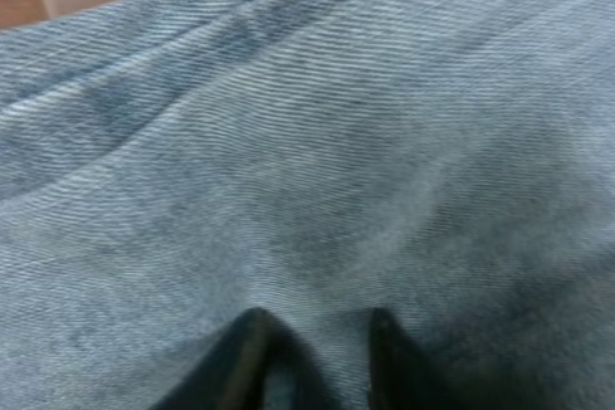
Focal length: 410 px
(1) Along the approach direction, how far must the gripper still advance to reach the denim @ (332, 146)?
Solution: 30 millimeters
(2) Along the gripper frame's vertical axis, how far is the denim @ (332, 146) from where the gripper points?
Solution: up by 34 millimeters
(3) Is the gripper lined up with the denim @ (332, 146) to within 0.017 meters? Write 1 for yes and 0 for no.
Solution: 0
